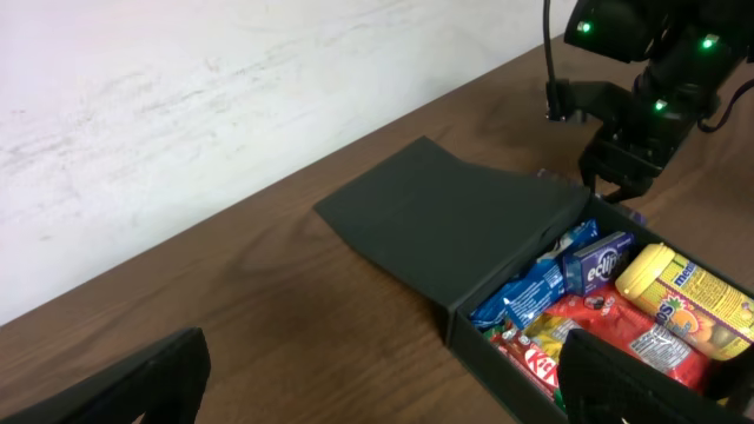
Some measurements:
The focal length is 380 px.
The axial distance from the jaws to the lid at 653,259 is 20 cm.
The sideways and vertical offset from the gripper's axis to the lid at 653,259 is 24 cm to the right and 11 cm down.
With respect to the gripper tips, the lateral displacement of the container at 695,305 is 25 cm to the right.
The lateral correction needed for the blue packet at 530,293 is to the right.
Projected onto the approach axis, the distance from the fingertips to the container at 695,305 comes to 17 cm.
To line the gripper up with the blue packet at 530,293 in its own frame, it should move 14 cm to the right and 15 cm down.
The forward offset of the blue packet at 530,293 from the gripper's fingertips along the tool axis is 21 cm.
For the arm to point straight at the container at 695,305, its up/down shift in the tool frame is 13 cm down.
